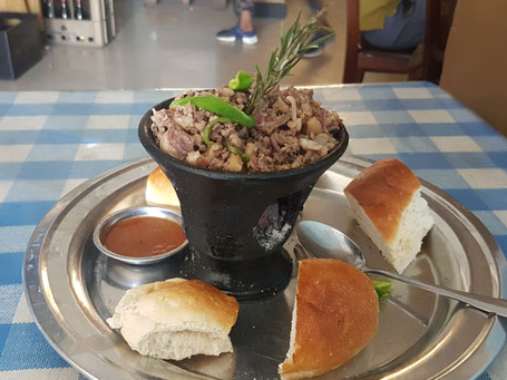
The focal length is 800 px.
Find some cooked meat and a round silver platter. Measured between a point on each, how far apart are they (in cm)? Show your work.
Cooked meat: pixel (261, 143), depth ≈ 54.9 cm
Round silver platter: pixel (261, 328), depth ≈ 58.2 cm
Difference across the image ≈ 13.2 cm
Depth difference = 58.2 - 54.9 = 3.3 cm
Distance = sqrt(difference across the image^2 + depth difference^2) = sqrt(13.2^2 + 3.3^2) = 13.6 cm
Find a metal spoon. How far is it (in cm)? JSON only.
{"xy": [352, 254], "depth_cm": 65.7}
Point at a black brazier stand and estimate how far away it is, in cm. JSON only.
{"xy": [237, 217], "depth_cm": 56.0}
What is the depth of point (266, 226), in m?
0.579
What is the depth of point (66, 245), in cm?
63.3
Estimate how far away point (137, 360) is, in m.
0.530
